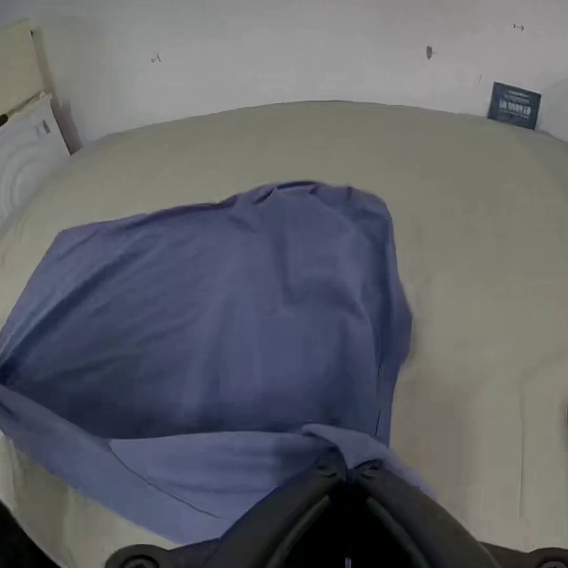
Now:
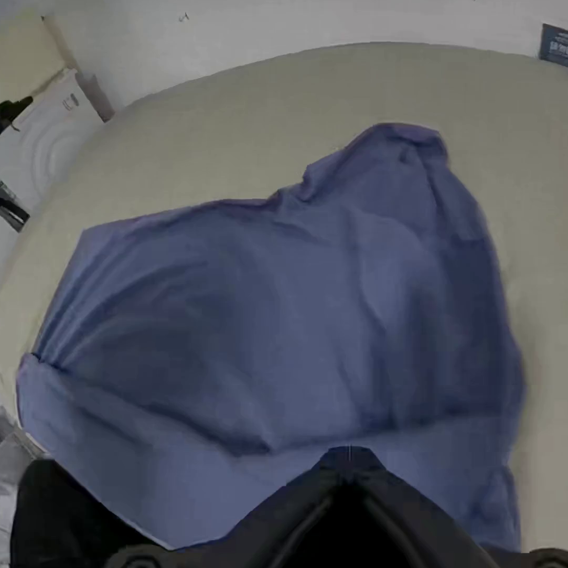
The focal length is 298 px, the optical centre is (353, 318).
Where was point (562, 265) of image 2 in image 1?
[477, 334]
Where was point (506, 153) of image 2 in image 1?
[434, 217]
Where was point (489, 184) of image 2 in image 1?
[410, 251]
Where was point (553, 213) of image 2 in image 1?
[474, 279]
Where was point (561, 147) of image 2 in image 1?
[494, 207]
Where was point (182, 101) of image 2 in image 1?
[144, 143]
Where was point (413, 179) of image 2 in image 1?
[328, 249]
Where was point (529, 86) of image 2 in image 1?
[474, 144]
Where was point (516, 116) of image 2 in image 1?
[453, 177]
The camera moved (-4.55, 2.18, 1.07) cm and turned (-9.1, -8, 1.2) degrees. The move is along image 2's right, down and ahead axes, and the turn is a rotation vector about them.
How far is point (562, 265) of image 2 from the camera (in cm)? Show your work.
Same point in image 1: (477, 334)
Lens distortion: too large to triangulate
Depth by eye ≈ 23.8 cm
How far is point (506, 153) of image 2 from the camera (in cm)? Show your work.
Same point in image 1: (434, 217)
Lens distortion: too large to triangulate
Depth by eye ≈ 31.1 cm
